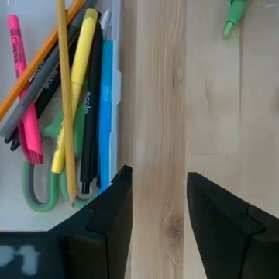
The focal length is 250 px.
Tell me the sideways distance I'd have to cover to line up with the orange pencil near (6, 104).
Approximately 4.7 inches left.
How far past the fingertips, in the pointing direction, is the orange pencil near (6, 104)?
Roughly 4.2 inches ahead of the tips.
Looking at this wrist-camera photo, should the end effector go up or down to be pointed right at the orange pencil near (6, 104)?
Go up to aim at the orange pencil near (6, 104).
